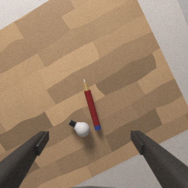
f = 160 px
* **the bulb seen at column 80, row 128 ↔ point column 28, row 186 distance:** 16.4 centimeters.
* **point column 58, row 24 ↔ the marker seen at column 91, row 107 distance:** 14.8 centimeters.
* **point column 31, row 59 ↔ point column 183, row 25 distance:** 26.1 centimeters.
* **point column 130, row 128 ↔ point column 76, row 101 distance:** 10.9 centimeters.
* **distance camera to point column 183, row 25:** 26.4 centimeters.
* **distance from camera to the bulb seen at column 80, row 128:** 26.2 centimeters.
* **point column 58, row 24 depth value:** 26.0 centimeters.
